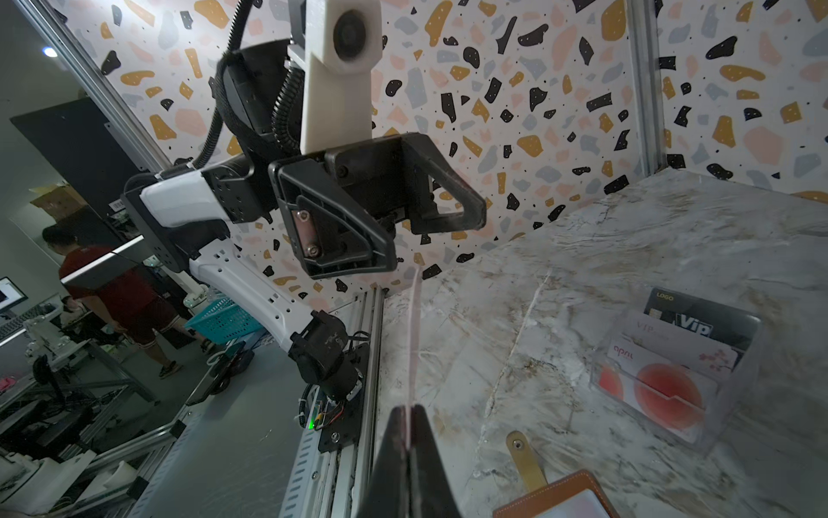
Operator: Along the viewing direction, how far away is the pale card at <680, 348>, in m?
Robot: I'd say 0.292 m.
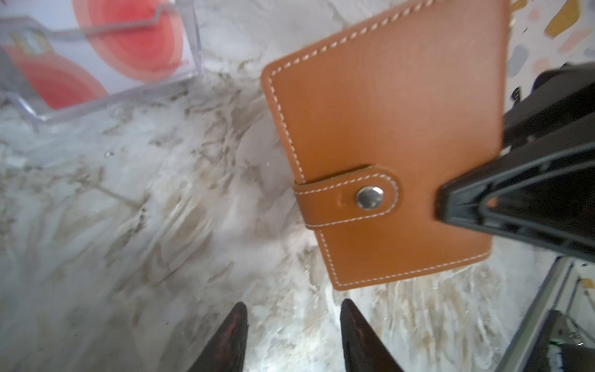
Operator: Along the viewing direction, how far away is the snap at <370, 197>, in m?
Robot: I'd say 0.082 m.
